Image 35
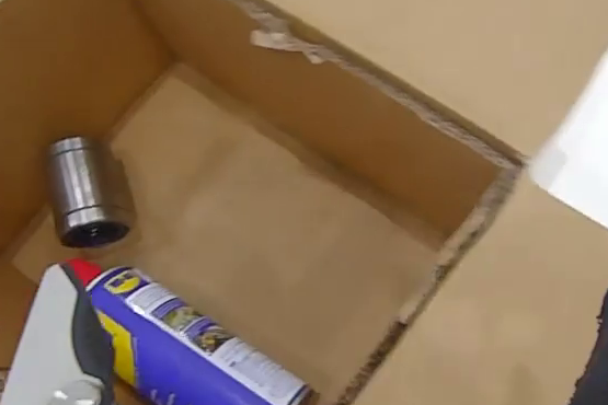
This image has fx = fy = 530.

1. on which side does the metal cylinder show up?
left
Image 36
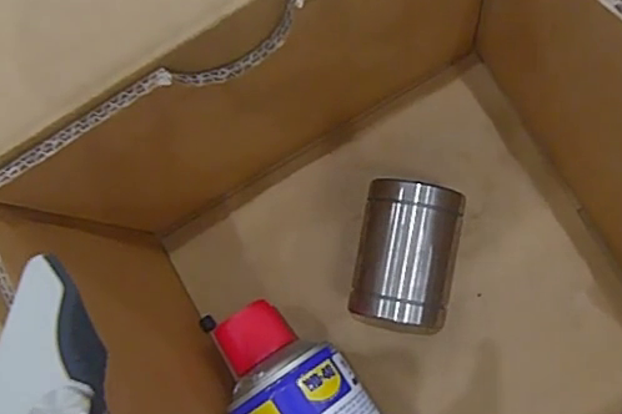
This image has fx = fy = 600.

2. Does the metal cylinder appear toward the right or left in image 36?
right
